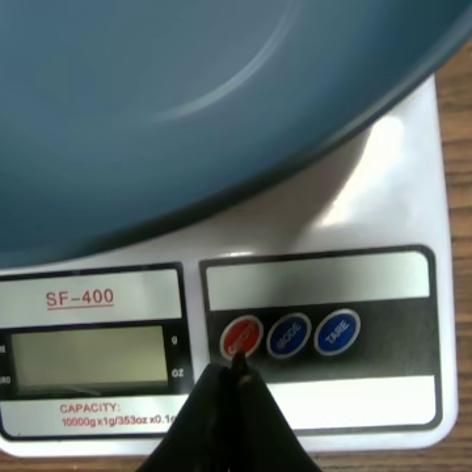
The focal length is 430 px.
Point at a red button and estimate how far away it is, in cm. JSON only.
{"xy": [243, 332], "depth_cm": 12.9}
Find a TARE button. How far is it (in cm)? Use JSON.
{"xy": [336, 333], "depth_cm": 12.6}
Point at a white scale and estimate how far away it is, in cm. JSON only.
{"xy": [302, 281], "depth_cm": 12.6}
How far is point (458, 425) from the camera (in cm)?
13.8
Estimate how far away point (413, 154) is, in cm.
12.3
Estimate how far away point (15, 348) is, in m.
0.14
